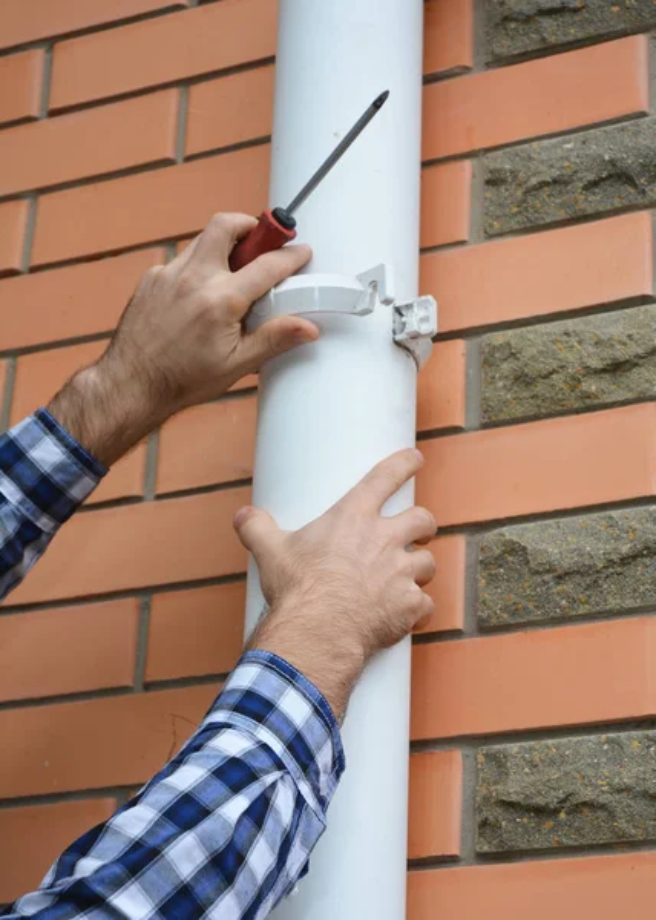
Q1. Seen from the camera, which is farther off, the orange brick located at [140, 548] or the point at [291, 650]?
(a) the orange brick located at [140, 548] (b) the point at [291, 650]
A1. a

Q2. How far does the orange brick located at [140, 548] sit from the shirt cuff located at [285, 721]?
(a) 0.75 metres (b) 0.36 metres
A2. b

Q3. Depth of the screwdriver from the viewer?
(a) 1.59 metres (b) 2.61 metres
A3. a

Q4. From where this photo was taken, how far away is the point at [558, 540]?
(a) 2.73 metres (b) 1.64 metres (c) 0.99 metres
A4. b

